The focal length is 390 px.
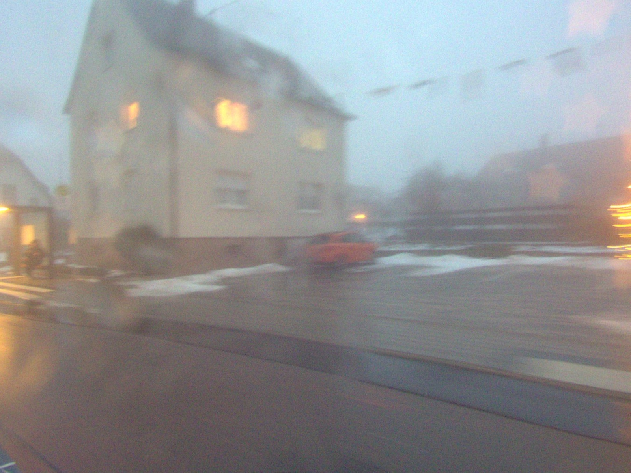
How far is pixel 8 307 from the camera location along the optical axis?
9.44 metres

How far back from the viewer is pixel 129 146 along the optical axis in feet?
6.65

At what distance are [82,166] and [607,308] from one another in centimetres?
1881

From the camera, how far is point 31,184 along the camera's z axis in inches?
1477

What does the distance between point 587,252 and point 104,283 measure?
15970mm

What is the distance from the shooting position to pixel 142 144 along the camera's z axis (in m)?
2.43

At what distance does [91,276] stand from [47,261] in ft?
5.99

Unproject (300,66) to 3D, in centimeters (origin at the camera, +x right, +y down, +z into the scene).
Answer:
(-5, -52, 123)

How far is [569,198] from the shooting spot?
1751 centimetres

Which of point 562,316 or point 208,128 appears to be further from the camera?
point 562,316

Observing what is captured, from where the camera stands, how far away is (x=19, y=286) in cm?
1131

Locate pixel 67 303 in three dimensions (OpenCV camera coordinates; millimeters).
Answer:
(-5871, 1532, 8877)

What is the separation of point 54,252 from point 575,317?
1455 cm

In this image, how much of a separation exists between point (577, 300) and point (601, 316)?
1.36m

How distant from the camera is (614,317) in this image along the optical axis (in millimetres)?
6477

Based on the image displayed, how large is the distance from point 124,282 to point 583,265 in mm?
14734

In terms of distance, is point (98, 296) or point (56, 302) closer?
point (56, 302)

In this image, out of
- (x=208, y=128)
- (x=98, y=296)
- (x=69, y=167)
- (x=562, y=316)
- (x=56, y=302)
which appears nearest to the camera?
(x=208, y=128)

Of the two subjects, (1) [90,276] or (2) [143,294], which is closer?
(2) [143,294]

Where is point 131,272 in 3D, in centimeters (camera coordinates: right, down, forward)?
(-684, 128, 1410)

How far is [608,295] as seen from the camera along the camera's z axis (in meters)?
8.15

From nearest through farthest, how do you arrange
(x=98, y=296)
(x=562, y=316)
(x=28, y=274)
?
1. (x=562, y=316)
2. (x=98, y=296)
3. (x=28, y=274)

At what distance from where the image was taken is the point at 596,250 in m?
14.6
